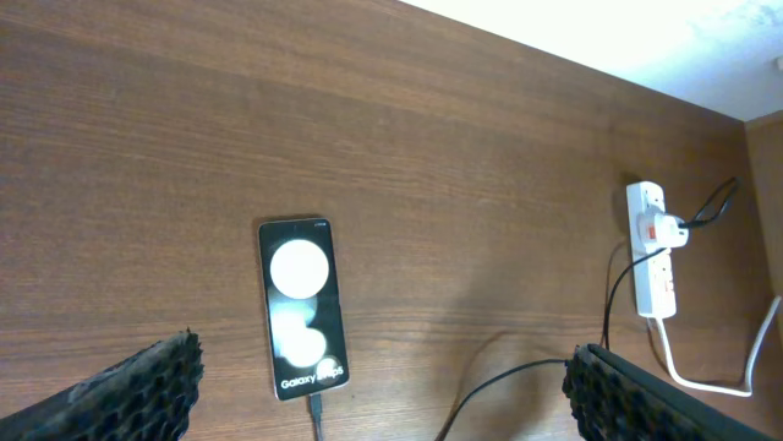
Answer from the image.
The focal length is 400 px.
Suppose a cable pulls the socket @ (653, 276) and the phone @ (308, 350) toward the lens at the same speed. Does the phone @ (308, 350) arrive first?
yes

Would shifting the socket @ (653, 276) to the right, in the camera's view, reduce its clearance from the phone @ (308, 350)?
no

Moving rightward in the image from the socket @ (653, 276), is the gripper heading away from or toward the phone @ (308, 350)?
away from

